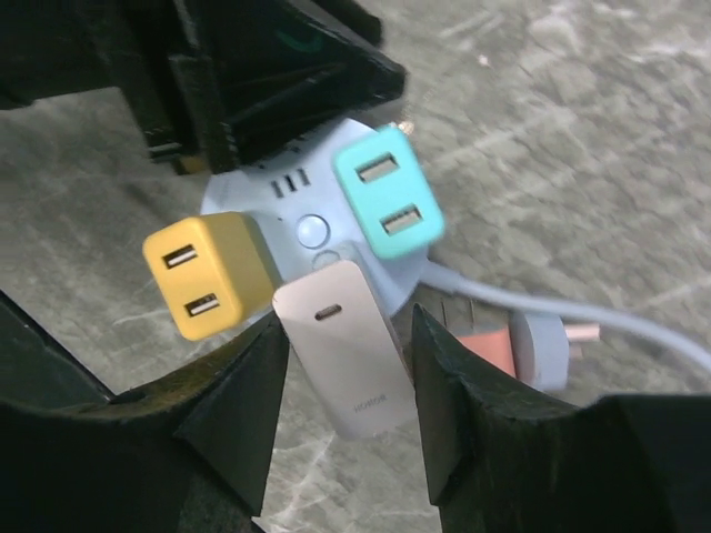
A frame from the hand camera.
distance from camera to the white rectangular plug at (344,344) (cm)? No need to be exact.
About 14 cm.

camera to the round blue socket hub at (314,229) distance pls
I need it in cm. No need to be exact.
The depth is 17 cm.

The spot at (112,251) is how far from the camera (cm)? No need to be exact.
23 cm from the camera.

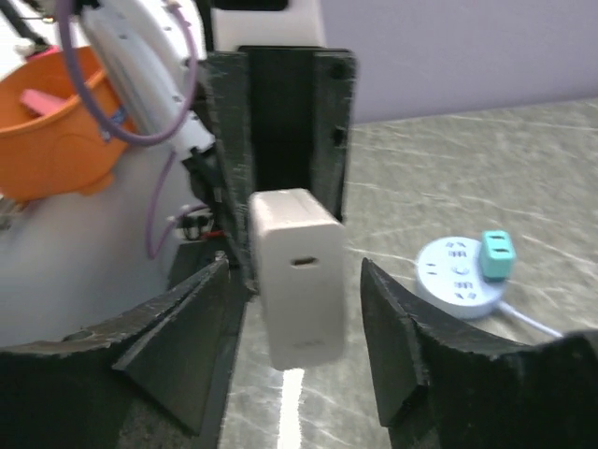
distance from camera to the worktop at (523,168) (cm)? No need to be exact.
About 57 cm.

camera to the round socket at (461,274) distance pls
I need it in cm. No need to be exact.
The depth is 43 cm.

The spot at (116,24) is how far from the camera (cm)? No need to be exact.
39 cm from the camera.

